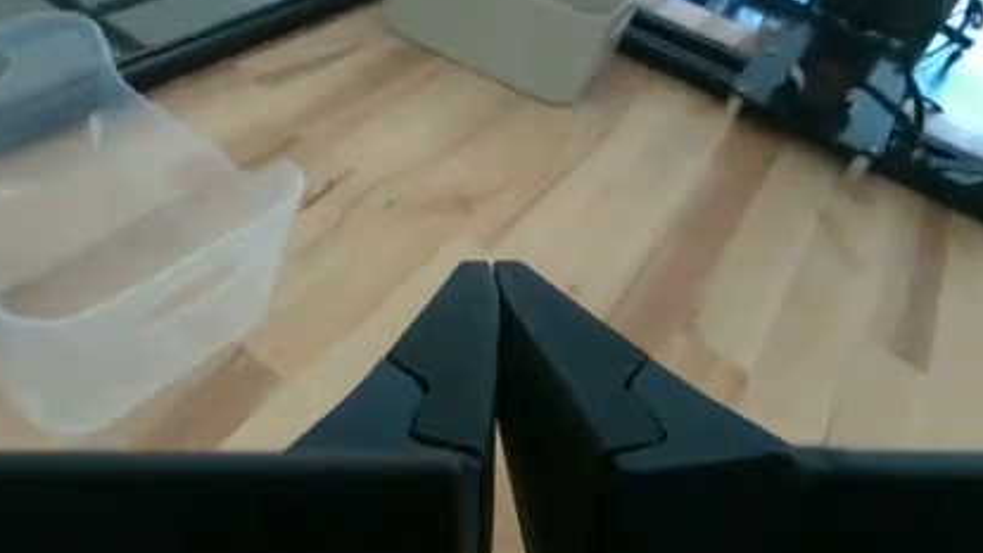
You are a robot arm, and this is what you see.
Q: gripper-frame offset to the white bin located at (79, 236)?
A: Left: 0.194 m, down: 0.115 m, forward: 0.270 m.
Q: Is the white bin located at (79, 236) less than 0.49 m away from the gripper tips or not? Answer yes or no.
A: Yes.
